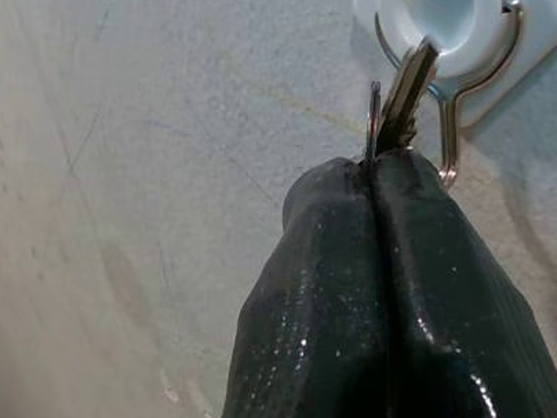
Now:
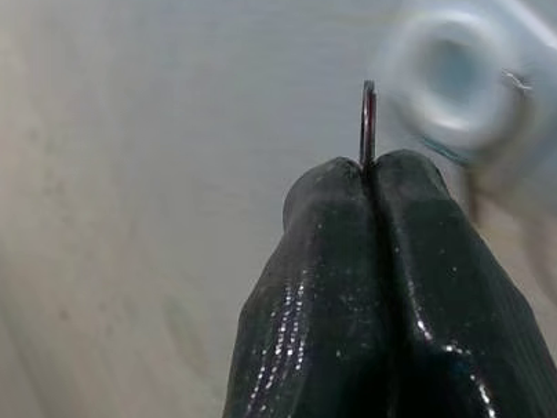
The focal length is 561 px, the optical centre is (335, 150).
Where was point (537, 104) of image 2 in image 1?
[526, 33]
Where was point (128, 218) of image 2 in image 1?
[65, 157]
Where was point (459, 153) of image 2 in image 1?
[441, 87]
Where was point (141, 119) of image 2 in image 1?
[82, 48]
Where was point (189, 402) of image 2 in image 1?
[126, 349]
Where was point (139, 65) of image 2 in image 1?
out of view
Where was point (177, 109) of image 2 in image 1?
[123, 37]
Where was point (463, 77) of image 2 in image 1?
out of view
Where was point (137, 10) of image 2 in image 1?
out of view
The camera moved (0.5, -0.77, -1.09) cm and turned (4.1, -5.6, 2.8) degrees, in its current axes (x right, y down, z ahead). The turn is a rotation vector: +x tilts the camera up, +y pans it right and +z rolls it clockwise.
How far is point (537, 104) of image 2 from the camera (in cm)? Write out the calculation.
In image 1: (526, 33)
Lens distortion: small
Corrected for the turn = (526, 33) rotated by (-4.1, 5.6, -2.8) degrees = (581, 60)
Parallax in x = 581 - 537 = 44 px
Pixels from centre = 581 - 335 = 246 px
Depth = (focal length × move right - pixels from centre × move ahead) / parallax = (561 × 0.5 - 246 × (-1.09)) / 44 = (280.5 - (-268.14)) / 44 = 548.64 / 44 = 12.5 cm
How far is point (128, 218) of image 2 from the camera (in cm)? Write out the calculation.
In image 1: (65, 157)
Lens distortion: small
Corrected for the turn = (65, 157) rotated by (-4.1, 5.6, -2.8) degrees = (130, 208)
Parallax in y = 208 - 218 = -10 px
Pixels from centre = 208 - 150 = 58 px
Depth = (focal length × move down - pixels from centre × move ahead) / parallax = (561 × (-0.77) - 58 × (-1.09)) / (-10) = (-431.97 - (-63.22)) / (-10) = -368.75 / (-10) = 36.9 cm
